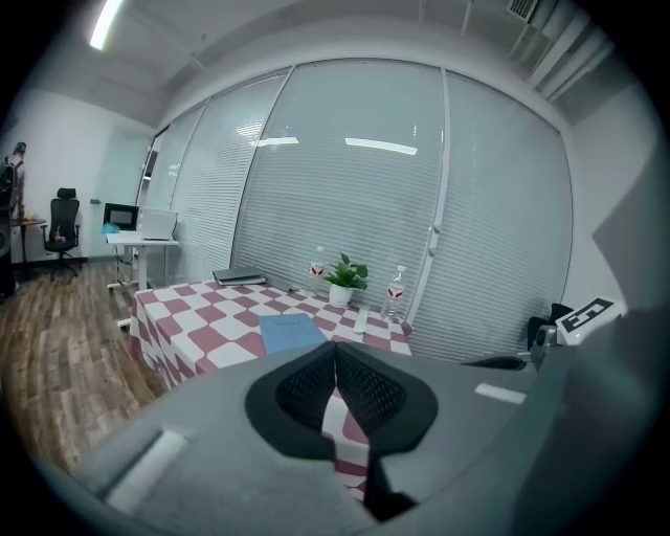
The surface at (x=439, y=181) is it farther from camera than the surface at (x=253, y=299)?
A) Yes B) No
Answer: A
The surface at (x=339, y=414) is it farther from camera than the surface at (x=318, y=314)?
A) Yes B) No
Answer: B
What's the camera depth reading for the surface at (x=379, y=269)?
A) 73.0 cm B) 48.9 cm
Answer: A
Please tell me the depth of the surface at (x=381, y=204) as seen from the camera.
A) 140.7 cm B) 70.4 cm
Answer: B
